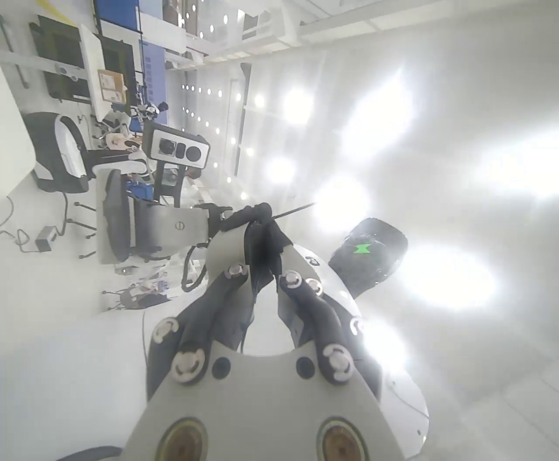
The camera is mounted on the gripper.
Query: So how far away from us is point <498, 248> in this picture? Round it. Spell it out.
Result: two hundred fifty-six centimetres
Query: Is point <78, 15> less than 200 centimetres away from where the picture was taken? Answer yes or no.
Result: no
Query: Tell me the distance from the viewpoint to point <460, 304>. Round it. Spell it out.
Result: two hundred ninety-four centimetres
